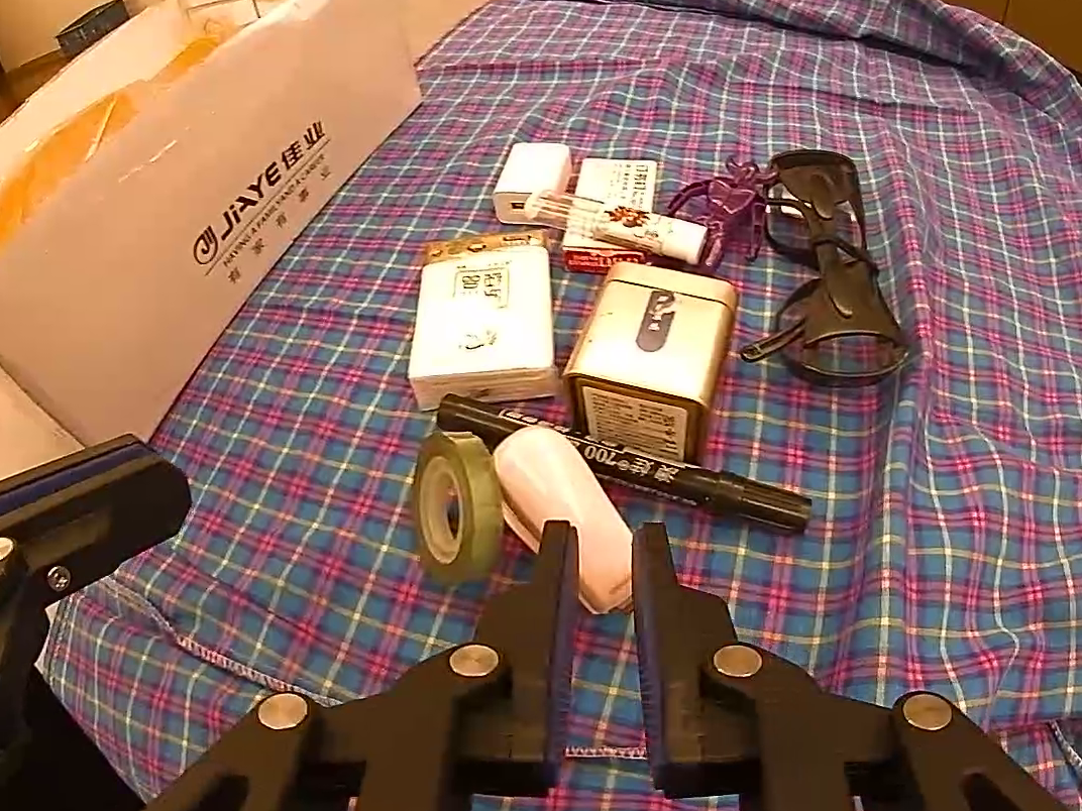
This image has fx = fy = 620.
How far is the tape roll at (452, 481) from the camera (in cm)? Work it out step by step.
Actual span ≈ 4.5 cm
Edges: (450, 433), (461, 580)
Apparent span = √((461 − 450)² + (580 − 433)²) = 147 px
Depth = focal length × actual span ÷ apparent span = 620 × 4.5 ÷ 147 = 19.0 cm
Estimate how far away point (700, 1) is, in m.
0.468
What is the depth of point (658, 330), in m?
0.202
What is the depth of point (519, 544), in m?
0.201
